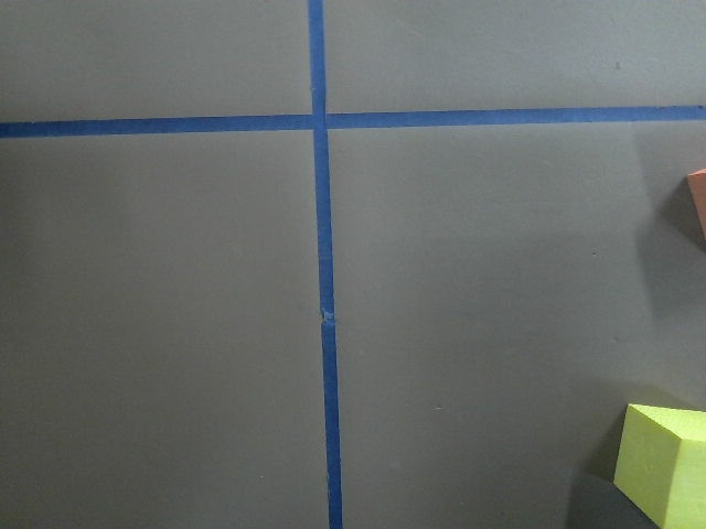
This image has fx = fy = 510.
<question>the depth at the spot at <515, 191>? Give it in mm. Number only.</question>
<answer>357</answer>
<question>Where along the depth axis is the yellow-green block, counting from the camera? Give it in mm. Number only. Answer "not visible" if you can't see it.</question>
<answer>328</answer>
